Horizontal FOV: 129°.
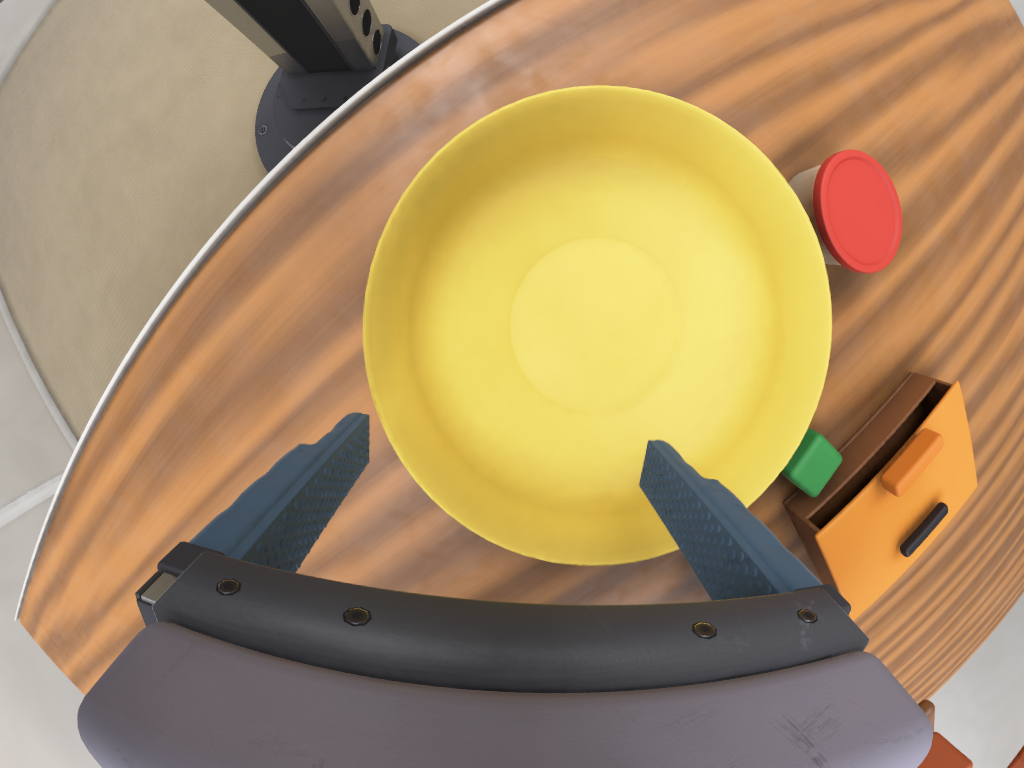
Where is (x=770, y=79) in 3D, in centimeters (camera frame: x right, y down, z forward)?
(19.5, -23.0, 25.1)

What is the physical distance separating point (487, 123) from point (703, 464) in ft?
0.784

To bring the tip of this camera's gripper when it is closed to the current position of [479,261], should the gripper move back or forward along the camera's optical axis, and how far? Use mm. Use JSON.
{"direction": "forward", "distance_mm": 56}

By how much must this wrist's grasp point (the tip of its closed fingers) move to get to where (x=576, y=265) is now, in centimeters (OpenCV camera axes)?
(4.2, -10.5, 6.9)

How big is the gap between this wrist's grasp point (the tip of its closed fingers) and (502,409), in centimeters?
8.0

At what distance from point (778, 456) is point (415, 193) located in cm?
25.0

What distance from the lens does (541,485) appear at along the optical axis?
28.3cm

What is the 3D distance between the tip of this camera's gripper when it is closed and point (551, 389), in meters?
0.095

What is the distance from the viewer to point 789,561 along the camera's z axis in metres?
0.105

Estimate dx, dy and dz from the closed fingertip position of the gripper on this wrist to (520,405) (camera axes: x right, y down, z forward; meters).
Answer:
(0.007, -0.018, 0.082)

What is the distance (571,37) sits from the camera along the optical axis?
0.804 feet

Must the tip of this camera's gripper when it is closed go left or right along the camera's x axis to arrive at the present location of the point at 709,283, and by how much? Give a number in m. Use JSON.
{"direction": "right", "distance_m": 0.129}

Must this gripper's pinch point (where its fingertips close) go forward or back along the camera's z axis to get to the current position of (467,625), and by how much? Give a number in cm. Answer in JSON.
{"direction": "back", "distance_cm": 14.0}

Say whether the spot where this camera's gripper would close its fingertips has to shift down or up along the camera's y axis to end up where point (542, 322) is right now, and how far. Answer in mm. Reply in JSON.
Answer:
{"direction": "up", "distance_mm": 70}

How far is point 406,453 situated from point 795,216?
250 millimetres

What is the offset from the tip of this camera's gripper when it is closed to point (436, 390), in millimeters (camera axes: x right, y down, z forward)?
(-43, -28, 60)

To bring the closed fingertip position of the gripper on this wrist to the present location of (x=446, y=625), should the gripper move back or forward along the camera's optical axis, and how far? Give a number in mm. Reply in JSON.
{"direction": "back", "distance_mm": 141}

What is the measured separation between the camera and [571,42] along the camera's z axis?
0.246 m

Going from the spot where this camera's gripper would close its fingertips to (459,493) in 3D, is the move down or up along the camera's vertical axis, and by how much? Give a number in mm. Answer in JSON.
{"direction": "down", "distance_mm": 29}

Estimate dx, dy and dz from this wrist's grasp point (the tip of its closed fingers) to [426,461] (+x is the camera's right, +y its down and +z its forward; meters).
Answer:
(-0.044, 0.010, 0.033)
